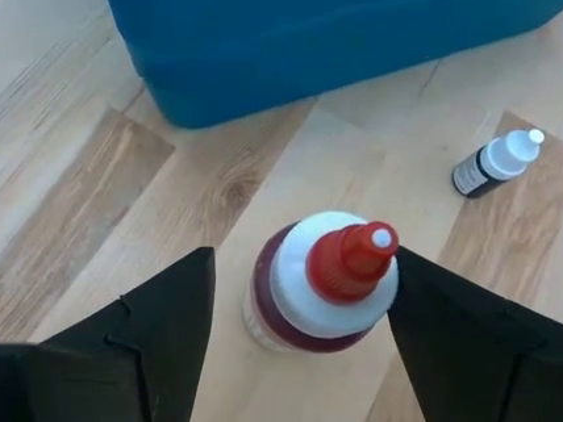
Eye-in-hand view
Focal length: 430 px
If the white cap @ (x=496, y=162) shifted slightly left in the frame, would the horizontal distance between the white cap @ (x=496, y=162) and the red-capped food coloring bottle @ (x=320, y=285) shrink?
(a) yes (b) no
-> (a) yes
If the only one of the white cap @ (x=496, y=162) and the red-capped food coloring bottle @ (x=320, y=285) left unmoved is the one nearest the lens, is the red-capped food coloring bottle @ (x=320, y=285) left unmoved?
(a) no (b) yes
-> (b) yes
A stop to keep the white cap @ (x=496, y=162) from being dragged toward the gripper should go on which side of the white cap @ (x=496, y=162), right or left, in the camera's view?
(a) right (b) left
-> (b) left
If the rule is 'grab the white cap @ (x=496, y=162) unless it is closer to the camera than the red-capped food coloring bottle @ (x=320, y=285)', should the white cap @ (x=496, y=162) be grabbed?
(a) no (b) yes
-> (b) yes
